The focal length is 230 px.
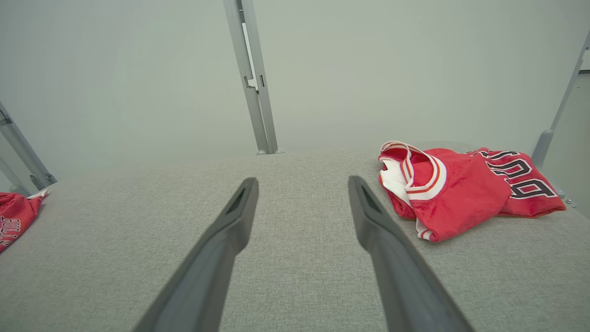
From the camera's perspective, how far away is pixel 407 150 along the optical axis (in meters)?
0.37

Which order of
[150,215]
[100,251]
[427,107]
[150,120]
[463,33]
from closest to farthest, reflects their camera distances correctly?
[100,251]
[150,215]
[463,33]
[427,107]
[150,120]

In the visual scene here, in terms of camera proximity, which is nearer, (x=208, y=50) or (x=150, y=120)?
(x=208, y=50)

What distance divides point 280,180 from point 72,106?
936 millimetres

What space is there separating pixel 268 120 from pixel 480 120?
2.306 feet

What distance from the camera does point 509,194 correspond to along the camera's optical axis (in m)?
0.28

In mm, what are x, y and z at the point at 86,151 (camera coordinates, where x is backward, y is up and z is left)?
(-900, 59, 861)

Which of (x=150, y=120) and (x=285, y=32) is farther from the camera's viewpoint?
(x=150, y=120)

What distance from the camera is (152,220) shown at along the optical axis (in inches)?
13.66

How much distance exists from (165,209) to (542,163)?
3.919 feet

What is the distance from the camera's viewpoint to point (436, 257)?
244 mm

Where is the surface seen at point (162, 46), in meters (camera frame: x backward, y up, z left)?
(-0.690, 0.370, 0.414)

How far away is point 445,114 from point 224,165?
701 millimetres

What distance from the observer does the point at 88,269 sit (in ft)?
0.92

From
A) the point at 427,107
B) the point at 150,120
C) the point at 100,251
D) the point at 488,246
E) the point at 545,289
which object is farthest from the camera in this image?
the point at 150,120

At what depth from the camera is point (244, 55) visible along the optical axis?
2.261 feet

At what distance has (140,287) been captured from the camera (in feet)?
0.83

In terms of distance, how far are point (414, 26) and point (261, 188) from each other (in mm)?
615

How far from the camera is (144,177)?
0.49 metres

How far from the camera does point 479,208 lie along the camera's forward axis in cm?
26.6

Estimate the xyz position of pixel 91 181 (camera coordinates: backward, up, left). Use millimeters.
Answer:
(-512, -39, 479)

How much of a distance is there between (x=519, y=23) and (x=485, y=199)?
657mm

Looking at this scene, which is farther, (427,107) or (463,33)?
(427,107)
